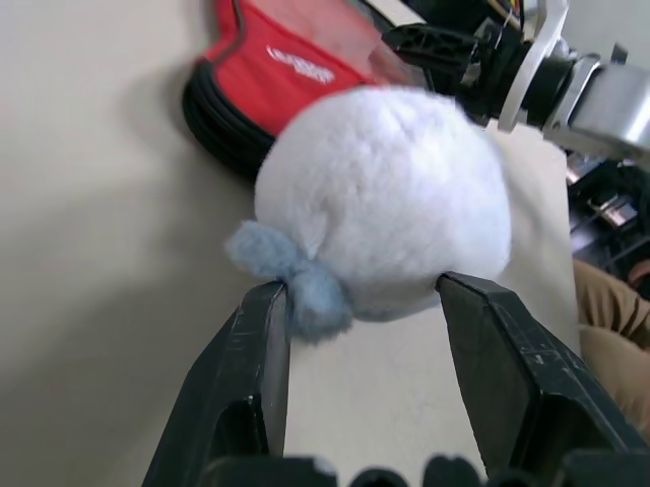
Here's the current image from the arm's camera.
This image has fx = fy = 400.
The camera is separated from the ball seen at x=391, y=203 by 10.0 centimeters.
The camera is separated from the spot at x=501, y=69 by 26.8 centimeters.
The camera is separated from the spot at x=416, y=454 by 15.4 centimeters.
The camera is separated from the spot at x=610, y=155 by 26.8 centimeters.
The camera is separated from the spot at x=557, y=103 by 26.4 centimeters.
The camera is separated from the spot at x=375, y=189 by 9.9 centimeters.
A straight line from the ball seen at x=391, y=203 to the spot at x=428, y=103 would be 3.6 centimeters long.
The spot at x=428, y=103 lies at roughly 11.4 centimeters from the camera.
